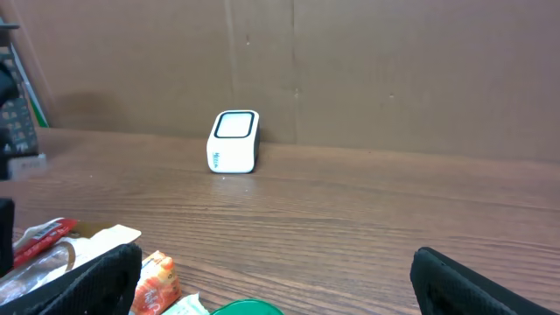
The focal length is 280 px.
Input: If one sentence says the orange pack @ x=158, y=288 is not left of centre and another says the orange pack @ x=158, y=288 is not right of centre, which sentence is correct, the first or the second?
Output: the second
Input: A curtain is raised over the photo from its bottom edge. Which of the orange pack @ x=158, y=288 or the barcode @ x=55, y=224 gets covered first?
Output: the orange pack
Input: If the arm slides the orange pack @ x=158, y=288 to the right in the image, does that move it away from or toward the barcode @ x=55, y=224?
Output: away from
